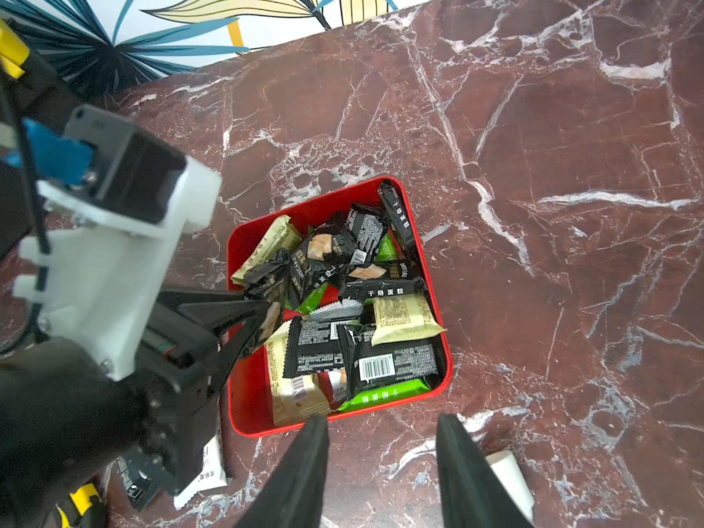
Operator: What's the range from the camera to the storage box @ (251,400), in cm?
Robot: 27.4 cm
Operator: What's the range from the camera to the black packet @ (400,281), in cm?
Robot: 24.4 cm
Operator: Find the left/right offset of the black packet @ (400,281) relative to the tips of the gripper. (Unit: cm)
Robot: 1.5 cm right
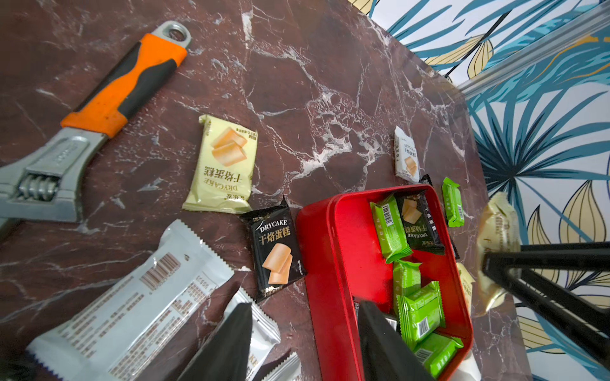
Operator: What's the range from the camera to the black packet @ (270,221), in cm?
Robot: 18.4 cm
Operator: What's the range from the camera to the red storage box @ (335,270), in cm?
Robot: 17.3 cm
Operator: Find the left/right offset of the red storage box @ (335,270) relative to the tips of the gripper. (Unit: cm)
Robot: 2.5 cm right
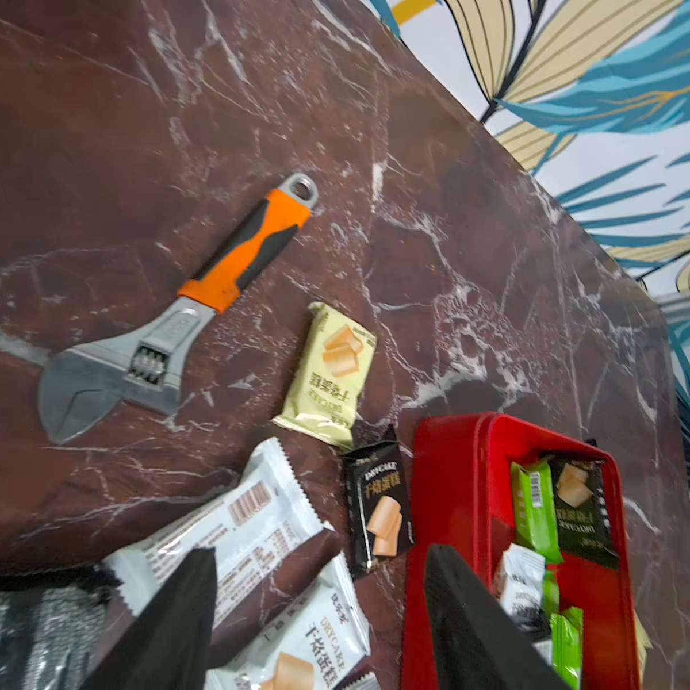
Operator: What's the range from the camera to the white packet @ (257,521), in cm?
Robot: 19.3 cm
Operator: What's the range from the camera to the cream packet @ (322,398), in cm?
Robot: 23.0 cm
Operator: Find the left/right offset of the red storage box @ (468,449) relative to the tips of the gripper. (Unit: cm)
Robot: 9.4 cm right
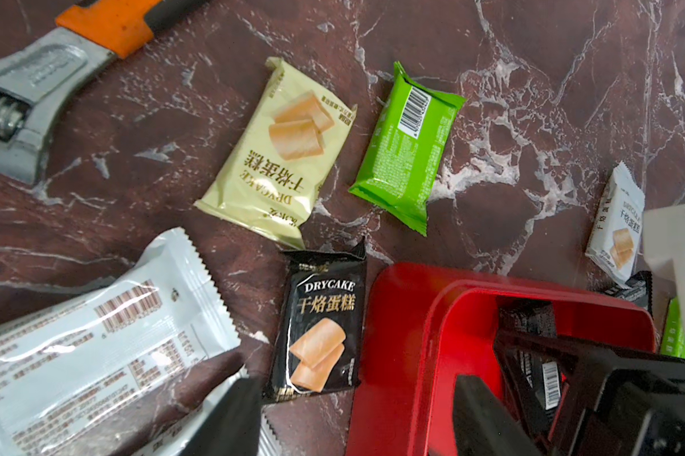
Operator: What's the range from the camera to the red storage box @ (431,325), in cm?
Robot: 17.1 cm
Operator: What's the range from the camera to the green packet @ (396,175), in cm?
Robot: 21.0 cm
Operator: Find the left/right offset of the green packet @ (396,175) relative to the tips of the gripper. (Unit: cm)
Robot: 2.3 cm right
